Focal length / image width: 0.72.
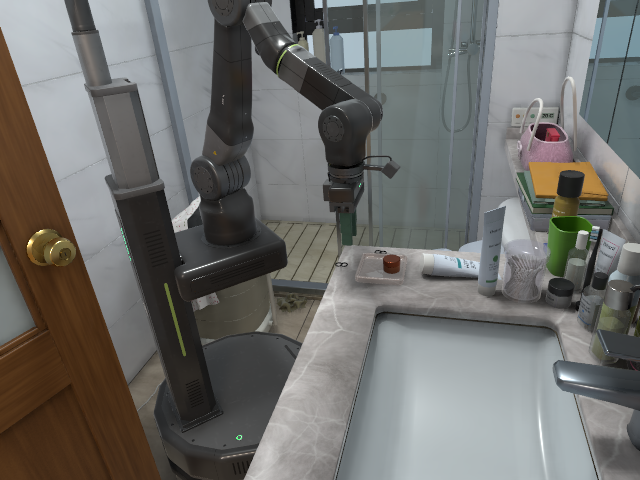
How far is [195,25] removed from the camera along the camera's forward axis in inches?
89.17

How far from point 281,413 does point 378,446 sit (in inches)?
6.71

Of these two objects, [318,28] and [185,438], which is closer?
[185,438]

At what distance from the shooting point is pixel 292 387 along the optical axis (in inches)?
27.06

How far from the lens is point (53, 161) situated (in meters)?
1.493

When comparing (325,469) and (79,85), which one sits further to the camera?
(79,85)

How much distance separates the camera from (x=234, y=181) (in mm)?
1196

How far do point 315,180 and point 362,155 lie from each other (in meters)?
2.134

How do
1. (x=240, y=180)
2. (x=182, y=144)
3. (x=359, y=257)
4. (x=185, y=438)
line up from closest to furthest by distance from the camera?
(x=359, y=257) → (x=240, y=180) → (x=185, y=438) → (x=182, y=144)

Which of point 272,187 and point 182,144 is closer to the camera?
point 182,144

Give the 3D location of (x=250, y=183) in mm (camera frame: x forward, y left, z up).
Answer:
(3002, 447, 363)

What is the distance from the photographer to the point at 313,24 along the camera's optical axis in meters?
2.627

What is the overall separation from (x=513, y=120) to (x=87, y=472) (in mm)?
1720

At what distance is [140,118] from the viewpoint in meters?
1.028

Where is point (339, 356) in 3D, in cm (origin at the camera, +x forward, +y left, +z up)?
(73.9, -3.1, -18.4)

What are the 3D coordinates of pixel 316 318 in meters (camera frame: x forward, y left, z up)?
(0.830, 0.006, -0.140)

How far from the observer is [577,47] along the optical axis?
59.00 inches

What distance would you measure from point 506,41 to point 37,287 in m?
1.605

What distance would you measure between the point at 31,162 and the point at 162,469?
3.772ft

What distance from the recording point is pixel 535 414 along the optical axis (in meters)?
0.757

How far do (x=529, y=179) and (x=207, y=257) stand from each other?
855 millimetres

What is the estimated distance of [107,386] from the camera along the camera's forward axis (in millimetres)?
1081

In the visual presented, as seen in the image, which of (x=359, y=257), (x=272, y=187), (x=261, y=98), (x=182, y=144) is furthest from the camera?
(x=272, y=187)
